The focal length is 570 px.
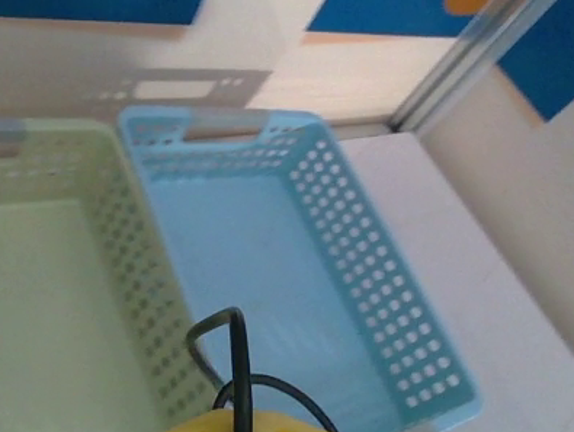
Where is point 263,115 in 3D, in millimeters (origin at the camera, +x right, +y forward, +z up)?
(-21, 506, 88)

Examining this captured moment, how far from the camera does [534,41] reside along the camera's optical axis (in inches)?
26.80

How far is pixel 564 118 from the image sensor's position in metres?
0.668

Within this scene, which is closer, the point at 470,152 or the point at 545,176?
the point at 545,176

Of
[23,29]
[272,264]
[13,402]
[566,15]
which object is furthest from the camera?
[566,15]

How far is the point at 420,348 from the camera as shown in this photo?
0.473 meters

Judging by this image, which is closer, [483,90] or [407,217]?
[407,217]

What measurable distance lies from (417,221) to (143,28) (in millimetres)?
383

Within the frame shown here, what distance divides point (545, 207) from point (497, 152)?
0.290 feet

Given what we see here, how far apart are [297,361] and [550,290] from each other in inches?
15.28

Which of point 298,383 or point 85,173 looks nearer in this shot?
point 85,173

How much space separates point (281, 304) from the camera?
495 mm

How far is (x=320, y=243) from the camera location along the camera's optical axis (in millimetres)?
551

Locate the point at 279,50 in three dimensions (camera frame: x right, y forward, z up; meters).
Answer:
(-0.008, 0.545, 0.156)

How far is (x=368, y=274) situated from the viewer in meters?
0.511

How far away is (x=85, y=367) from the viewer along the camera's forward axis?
37.7 cm

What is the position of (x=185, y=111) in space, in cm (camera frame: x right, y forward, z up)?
(-8.2, 45.6, 8.4)

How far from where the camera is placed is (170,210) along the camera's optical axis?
49.3 cm

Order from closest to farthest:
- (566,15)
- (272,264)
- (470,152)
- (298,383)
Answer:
(298,383) < (272,264) < (566,15) < (470,152)

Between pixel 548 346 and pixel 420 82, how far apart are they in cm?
35.3

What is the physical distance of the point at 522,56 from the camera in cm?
69.3

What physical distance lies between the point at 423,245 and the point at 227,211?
24.4 cm

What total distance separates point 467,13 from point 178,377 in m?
0.526
